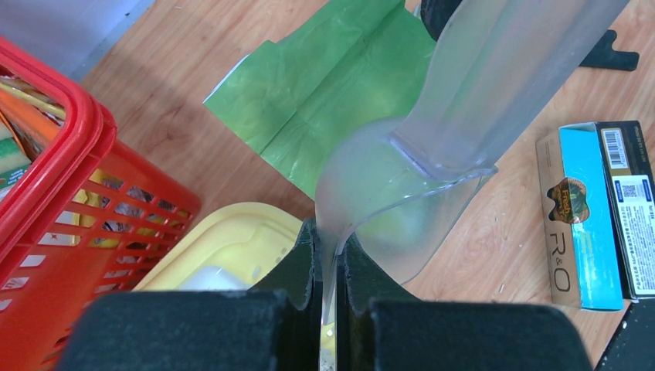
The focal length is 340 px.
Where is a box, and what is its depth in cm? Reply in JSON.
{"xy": [583, 259], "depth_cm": 32.7}
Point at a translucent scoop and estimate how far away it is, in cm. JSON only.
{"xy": [408, 170], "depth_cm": 9.8}
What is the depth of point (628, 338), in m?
0.352
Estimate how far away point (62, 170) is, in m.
0.166
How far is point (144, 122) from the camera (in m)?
0.429
